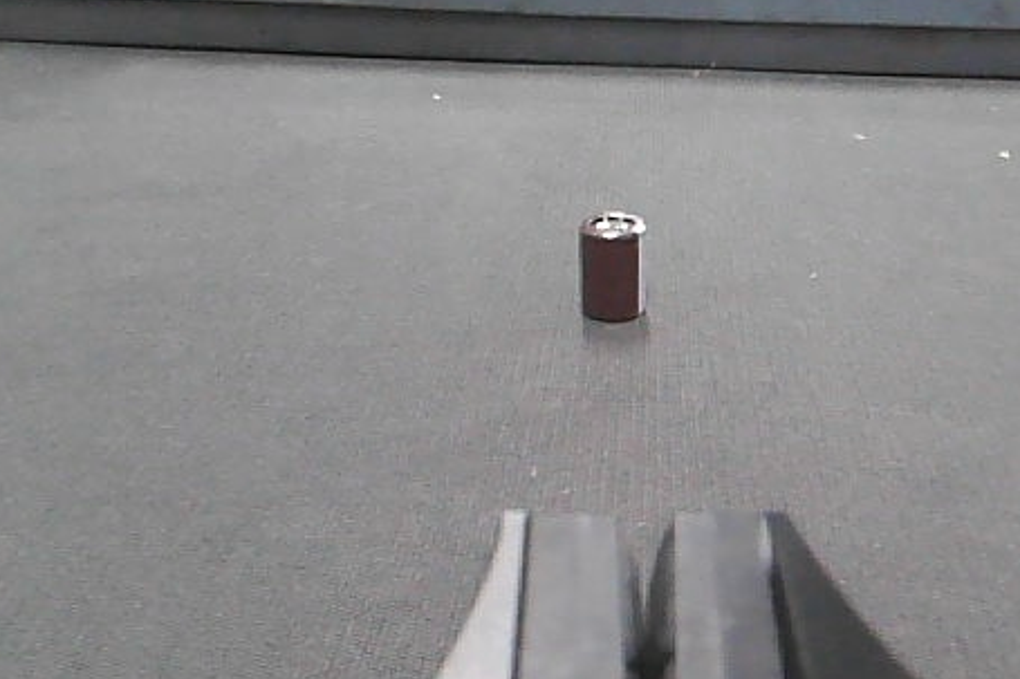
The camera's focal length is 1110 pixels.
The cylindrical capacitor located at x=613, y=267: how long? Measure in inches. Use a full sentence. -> The length of the cylindrical capacitor located at x=613, y=267 is about 2.0 inches.
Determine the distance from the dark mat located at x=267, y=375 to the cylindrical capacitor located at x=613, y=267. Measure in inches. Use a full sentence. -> The segment joining the dark mat located at x=267, y=375 and the cylindrical capacitor located at x=613, y=267 has a length of 6.0 inches.
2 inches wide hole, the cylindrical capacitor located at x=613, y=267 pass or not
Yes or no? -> yes
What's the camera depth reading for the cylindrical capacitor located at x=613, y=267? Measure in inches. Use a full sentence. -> Along the camera's viewing axis, the cylindrical capacitor located at x=613, y=267 is 19.6 inches out.
